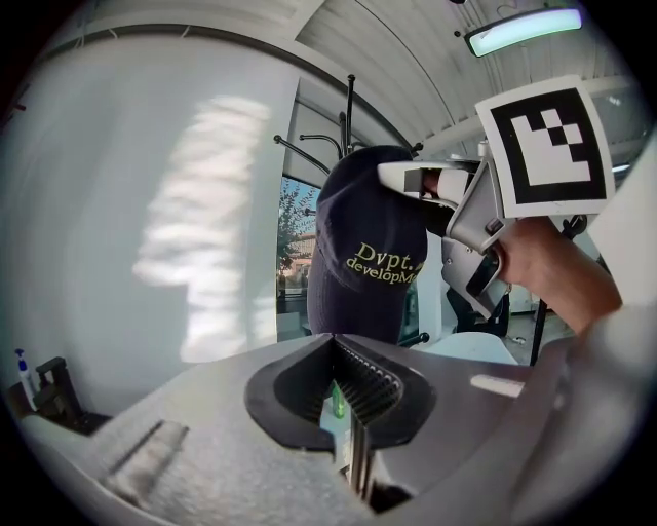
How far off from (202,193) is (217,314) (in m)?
0.346

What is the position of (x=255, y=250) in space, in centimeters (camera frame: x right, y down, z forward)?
(-22.3, -3.4, 43.4)

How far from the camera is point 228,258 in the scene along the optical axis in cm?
38.5

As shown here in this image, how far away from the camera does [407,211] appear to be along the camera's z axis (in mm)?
138

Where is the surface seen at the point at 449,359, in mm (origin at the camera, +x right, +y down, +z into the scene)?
(61, 50, 60)

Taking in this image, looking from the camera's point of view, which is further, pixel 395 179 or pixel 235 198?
pixel 235 198

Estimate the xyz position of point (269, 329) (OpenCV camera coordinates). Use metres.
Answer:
(-0.181, 0.202, 0.424)

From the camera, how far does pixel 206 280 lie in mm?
344

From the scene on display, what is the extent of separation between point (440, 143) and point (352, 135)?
47.11 inches

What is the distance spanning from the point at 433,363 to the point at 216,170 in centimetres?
61.7

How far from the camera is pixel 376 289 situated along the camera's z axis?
0.142 metres

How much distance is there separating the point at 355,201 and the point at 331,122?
1.393m

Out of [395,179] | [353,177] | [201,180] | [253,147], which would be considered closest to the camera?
[395,179]

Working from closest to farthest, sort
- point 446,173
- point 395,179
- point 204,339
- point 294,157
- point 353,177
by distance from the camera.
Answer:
point 446,173 → point 395,179 → point 353,177 → point 204,339 → point 294,157

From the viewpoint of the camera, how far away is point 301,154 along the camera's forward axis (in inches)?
12.32

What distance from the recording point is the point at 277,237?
482 mm

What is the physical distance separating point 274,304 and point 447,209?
46.4 centimetres

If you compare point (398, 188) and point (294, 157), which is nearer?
point (398, 188)

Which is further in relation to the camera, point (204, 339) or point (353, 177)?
point (204, 339)

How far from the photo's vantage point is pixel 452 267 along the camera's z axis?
4.59 inches

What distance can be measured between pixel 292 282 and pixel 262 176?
504mm

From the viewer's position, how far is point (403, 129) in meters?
1.258

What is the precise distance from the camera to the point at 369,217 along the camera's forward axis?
0.141 m
